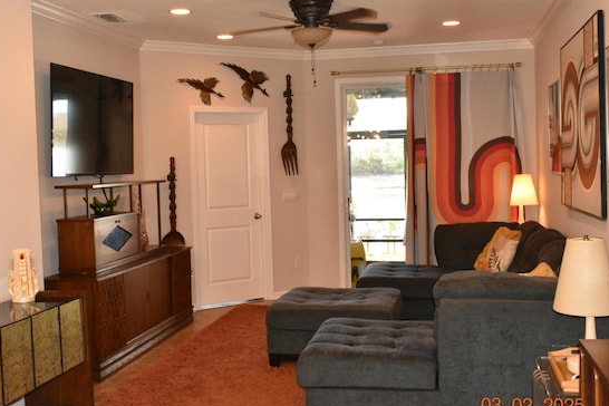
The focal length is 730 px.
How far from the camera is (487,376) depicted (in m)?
3.41

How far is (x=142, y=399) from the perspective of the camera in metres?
4.46

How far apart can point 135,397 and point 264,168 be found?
11.4 feet

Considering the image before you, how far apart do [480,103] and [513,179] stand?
832 mm

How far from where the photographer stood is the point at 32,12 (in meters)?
5.04

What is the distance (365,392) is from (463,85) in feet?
15.0

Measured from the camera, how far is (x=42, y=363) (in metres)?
3.78

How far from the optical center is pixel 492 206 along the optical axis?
7334mm

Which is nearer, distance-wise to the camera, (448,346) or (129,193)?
(448,346)

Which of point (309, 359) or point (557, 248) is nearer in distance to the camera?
point (309, 359)

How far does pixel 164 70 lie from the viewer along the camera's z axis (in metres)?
6.92

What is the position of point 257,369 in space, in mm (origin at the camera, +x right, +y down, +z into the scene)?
(-325, 1144, 5000)

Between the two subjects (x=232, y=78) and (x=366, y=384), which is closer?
(x=366, y=384)

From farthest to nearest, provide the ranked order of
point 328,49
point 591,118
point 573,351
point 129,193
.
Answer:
point 328,49 > point 129,193 > point 591,118 > point 573,351

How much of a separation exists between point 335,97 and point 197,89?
1.48 metres

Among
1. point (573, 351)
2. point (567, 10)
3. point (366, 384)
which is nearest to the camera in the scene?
point (573, 351)

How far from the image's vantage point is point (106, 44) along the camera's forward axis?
6.11m

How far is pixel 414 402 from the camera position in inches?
138

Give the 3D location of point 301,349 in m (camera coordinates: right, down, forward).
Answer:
(-0.02, 0.99, 4.90)

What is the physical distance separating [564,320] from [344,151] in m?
4.60

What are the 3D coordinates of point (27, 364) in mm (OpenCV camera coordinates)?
(-1394, 810, 3648)

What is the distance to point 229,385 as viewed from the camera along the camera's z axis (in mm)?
4693

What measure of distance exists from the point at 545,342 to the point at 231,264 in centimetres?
455
